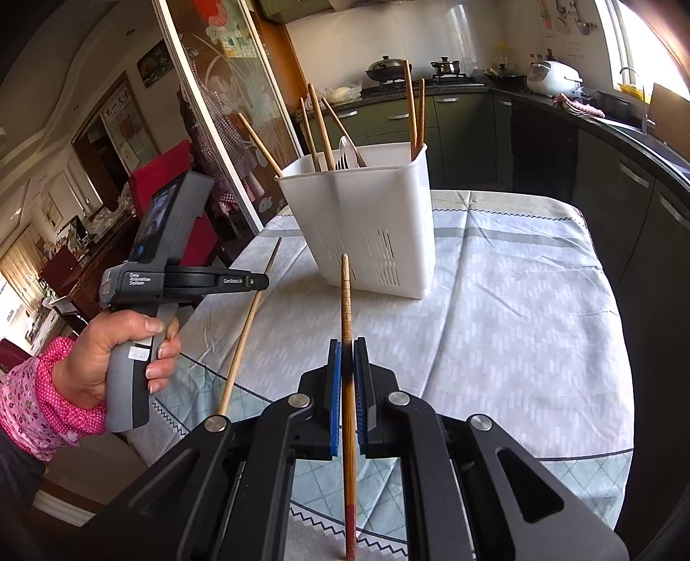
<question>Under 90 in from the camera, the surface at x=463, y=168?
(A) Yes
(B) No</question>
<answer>A</answer>
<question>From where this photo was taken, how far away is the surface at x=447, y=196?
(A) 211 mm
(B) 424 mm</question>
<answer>B</answer>
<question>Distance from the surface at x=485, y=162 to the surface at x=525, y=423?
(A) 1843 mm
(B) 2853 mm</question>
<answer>A</answer>
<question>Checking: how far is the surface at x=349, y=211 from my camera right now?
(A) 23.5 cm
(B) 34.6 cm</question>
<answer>A</answer>
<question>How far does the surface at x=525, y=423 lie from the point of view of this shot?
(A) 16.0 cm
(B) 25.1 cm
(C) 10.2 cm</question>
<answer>A</answer>
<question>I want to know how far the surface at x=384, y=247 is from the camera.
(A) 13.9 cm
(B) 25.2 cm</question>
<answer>B</answer>
